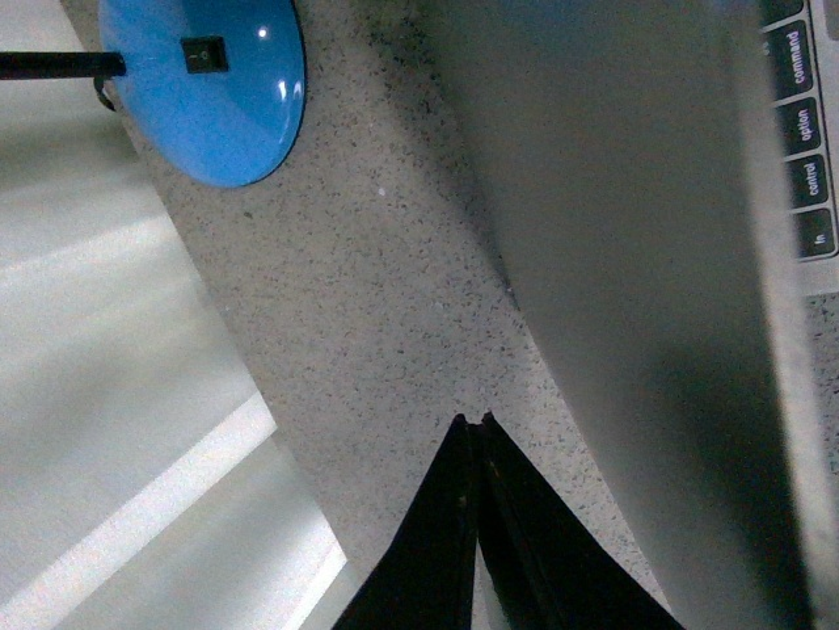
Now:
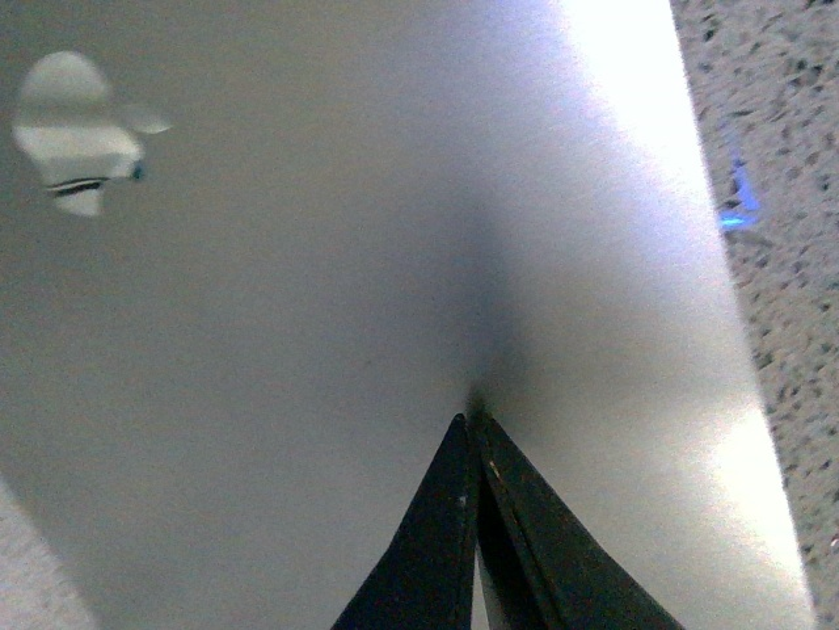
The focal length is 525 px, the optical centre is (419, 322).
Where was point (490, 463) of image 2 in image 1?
on the gripper
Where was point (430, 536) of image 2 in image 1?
on the gripper
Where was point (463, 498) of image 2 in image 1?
on the gripper
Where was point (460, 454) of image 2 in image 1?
on the gripper
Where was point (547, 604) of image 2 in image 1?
on the gripper
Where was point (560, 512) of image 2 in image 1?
on the gripper
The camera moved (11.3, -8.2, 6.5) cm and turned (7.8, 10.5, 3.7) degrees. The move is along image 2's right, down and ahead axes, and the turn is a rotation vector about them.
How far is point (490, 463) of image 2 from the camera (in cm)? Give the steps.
Same point in image 1: it moves with the camera, so can't triangulate
Depth ≈ 8.1 cm
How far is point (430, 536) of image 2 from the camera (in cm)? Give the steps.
Same point in image 1: it moves with the camera, so can't triangulate
Depth ≈ 6.7 cm
